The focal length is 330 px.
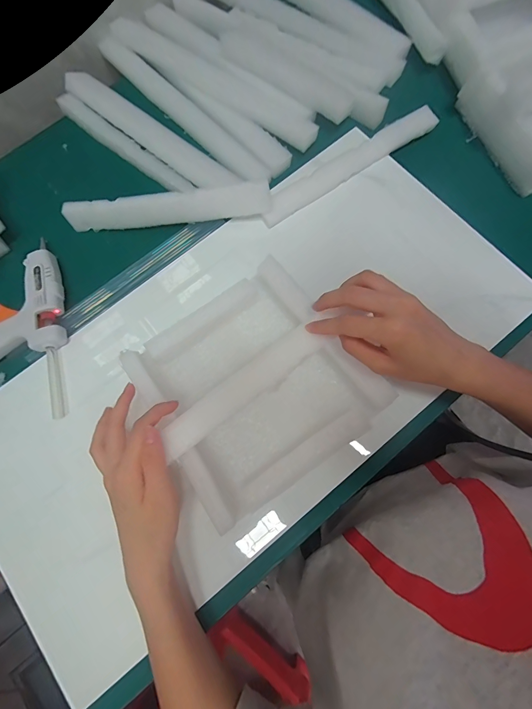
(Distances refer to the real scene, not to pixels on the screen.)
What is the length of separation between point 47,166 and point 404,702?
609 mm

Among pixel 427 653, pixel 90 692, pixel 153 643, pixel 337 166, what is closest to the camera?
pixel 427 653

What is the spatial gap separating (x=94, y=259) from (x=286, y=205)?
237mm

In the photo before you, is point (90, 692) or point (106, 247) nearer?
point (90, 692)

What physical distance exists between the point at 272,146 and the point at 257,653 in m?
1.072

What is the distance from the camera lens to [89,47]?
45.4 centimetres

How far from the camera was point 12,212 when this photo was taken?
41.5cm

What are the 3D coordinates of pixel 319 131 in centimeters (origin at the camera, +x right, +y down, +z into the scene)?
(6.5, -27.1, 40.3)

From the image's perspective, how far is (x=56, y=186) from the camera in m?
0.424

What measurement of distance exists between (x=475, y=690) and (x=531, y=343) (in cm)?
121.7

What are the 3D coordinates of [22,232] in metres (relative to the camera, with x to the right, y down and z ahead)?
(-0.299, -0.150, 0.409)

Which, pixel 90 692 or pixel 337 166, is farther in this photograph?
pixel 337 166

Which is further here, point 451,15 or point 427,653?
point 451,15

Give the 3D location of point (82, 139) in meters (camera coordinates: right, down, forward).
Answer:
(-0.243, -0.284, 0.440)

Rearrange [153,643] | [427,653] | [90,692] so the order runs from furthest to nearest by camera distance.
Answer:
[90,692] → [153,643] → [427,653]

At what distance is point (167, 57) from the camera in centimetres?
43.9

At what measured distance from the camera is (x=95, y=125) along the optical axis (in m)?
0.425

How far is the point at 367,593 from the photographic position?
0.253 m

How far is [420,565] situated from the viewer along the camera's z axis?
22.6 centimetres

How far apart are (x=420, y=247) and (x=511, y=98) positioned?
0.170 metres

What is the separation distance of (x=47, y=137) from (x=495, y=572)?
645 mm

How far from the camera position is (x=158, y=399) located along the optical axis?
0.294 m

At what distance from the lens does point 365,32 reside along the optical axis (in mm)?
435
